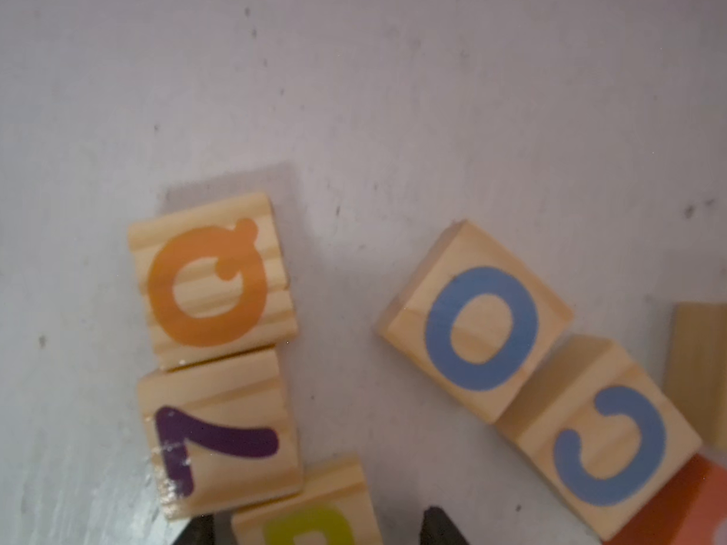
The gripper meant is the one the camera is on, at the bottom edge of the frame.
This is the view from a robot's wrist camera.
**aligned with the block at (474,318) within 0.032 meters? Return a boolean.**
false

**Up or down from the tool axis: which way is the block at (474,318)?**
It's up in the gripper's frame.

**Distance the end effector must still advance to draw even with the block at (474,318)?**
The block at (474,318): 1.4 centimeters.

